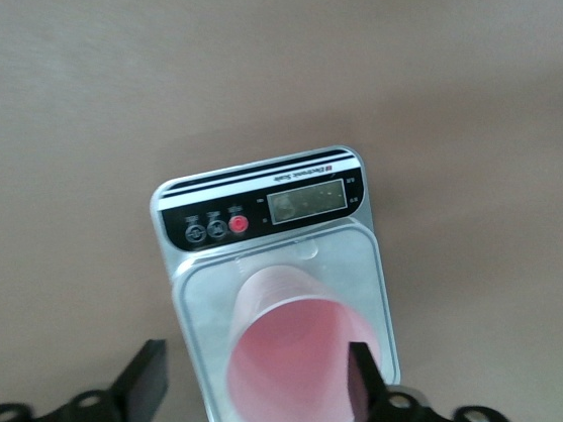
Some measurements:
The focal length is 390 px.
Out of the spot at pixel <308, 404> and the spot at pixel <409, 9>, which is closer in? The closer one is the spot at pixel <308, 404>.
what is distance of the spot at pixel <271, 283> to the camera It's 235 mm away.
The spot at pixel <103, 0> is how far from the camera? The camera is 246 mm from the spot at pixel <103, 0>.
